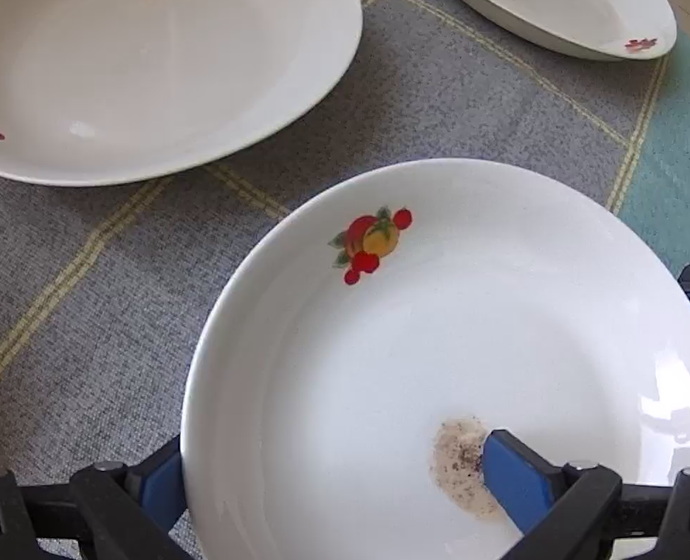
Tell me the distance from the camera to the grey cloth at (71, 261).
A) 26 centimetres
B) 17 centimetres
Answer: B
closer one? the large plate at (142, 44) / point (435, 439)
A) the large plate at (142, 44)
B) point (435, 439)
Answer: B
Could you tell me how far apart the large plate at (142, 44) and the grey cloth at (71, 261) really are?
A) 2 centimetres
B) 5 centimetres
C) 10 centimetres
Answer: C
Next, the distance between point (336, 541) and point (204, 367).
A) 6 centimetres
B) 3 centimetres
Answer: A
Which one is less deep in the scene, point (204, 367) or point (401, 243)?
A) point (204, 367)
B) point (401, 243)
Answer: A
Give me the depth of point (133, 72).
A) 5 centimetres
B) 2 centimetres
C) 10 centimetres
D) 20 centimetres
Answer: D
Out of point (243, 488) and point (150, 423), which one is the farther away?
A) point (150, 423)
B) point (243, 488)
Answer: A
